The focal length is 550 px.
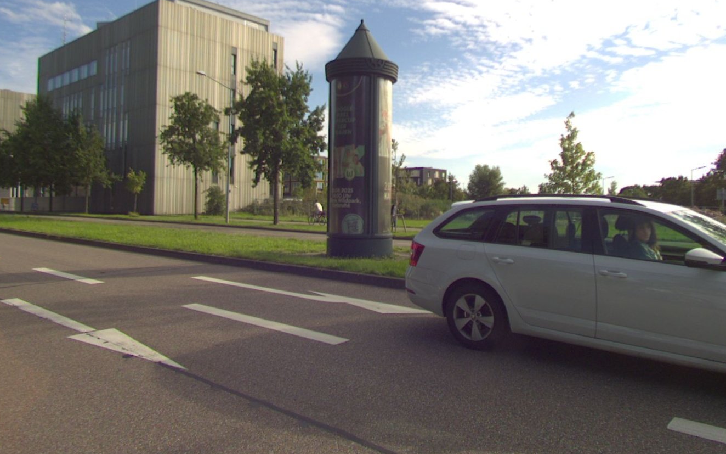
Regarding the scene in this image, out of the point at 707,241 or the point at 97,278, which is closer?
the point at 707,241

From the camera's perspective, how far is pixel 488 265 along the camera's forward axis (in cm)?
520

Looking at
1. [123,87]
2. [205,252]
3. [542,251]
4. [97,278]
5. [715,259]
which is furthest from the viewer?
[123,87]

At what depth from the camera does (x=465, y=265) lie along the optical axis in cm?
533

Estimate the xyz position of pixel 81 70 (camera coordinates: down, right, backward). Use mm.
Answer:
(-20808, -38539, -73772)

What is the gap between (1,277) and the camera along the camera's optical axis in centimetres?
1054

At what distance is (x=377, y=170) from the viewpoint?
12.1 m

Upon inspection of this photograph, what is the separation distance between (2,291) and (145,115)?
57.3 m

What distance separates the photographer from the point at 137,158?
62.4m

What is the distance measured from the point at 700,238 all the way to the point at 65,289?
8.99 meters

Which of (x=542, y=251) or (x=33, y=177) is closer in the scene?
(x=542, y=251)

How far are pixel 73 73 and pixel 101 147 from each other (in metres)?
26.6

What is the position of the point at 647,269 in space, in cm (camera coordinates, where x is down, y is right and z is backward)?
(32, 223, -431)

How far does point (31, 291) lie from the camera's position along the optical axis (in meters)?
8.96

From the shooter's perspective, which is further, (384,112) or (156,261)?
(156,261)

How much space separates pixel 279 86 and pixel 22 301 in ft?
90.0

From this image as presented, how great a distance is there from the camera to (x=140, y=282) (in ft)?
31.7

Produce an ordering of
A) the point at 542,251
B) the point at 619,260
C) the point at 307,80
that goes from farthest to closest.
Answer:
the point at 307,80, the point at 542,251, the point at 619,260

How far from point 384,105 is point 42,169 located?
192ft

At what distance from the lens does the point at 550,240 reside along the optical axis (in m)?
5.55

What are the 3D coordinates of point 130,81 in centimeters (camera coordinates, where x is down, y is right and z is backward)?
(-1678, -2762, -6391)

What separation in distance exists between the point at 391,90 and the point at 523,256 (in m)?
8.17

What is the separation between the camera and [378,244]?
39.7 feet
